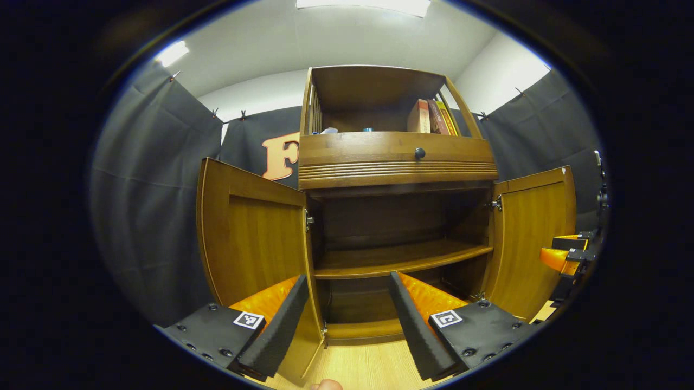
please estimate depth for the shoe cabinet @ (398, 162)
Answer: 38.5 cm.
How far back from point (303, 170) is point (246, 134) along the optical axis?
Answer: 62.4 cm.
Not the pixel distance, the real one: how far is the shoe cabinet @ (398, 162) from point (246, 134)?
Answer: 110.9 cm.
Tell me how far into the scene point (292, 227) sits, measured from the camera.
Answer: 33.4 cm.
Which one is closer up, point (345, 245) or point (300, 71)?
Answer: Point (345, 245).
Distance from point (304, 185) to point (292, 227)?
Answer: 10.9 cm.
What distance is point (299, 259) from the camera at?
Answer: 34.1 cm.
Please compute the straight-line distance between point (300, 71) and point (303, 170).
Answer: 180.9 cm.
